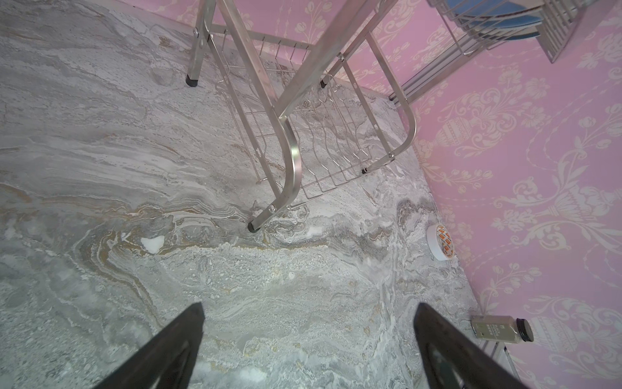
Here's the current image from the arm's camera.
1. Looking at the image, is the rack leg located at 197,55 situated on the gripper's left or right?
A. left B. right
A. left
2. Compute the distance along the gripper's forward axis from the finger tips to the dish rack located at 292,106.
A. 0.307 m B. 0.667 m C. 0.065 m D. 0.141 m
D. 0.141 m
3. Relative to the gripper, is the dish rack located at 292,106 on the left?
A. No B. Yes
B. Yes
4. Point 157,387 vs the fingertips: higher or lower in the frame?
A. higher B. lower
B. lower
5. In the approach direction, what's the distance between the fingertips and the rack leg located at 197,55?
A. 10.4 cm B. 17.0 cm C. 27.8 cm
C. 27.8 cm
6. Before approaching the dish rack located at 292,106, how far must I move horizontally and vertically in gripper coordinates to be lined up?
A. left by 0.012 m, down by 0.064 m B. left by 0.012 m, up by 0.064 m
B. left by 0.012 m, up by 0.064 m
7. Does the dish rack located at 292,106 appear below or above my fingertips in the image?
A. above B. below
A. above
